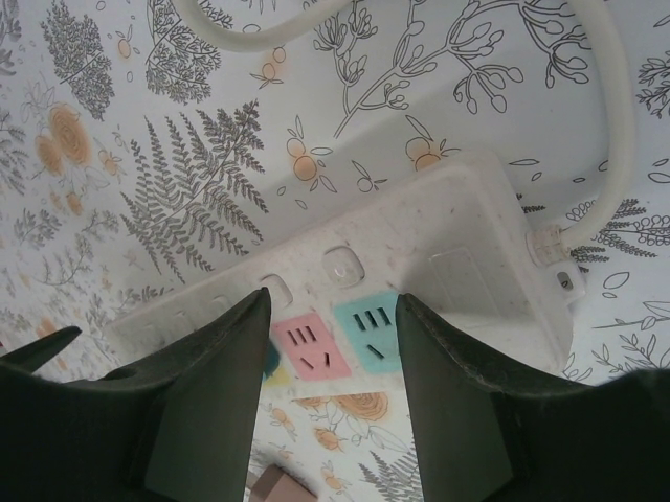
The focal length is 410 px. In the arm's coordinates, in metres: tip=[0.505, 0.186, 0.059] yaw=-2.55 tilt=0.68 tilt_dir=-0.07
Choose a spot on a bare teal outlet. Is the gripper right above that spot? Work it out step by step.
Bare teal outlet: at (366, 319)
Spot straight below the gripper: (351, 285)
Gap right in the picture: about 0.008 m
Gap up in the picture: about -0.014 m
Picture right, in the arm's axes = (cos(yaw), sin(yaw)) = (cos(-2.55), sin(-2.55)) = (-0.830, -0.558)
Picture up, in the arm's axes = (-sin(yaw), cos(yaw)) = (0.558, -0.830)
Move = gap right * picture right + gap up * picture up = 0.008 * (-0.830, -0.558) + (-0.014) * (0.558, -0.830) = (-0.014, 0.007) m
Goal = tip + move = (0.505, 0.186) + (-0.014, 0.007) = (0.491, 0.193) m
Length of the move = sqrt((-0.014)^2 + 0.007^2) = 0.016 m
Lined up (within 0.02 m)? 0.016 < 0.02, so yes
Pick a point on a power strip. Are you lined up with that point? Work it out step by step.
Power strip: at (438, 237)
Spot straight below the gripper: (351, 285)
Gap right in the picture: about 0.031 m
Gap up in the picture: about 0.028 m
Picture right, in the arm's axes = (cos(yaw), sin(yaw)) = (cos(-2.55), sin(-2.55)) = (-0.830, -0.558)
Picture up, in the arm's axes = (-sin(yaw), cos(yaw)) = (0.558, -0.830)
Move = gap right * picture right + gap up * picture up = 0.031 * (-0.830, -0.558) + 0.028 * (0.558, -0.830) = (-0.010, -0.041) m
Goal = tip + move = (0.505, 0.186) + (-0.010, -0.041) = (0.495, 0.145) m
Length of the move = sqrt((-0.010)^2 + (-0.041)^2) = 0.042 m
Lined up (within 0.02 m)? 0.042 >= 0.02, so no
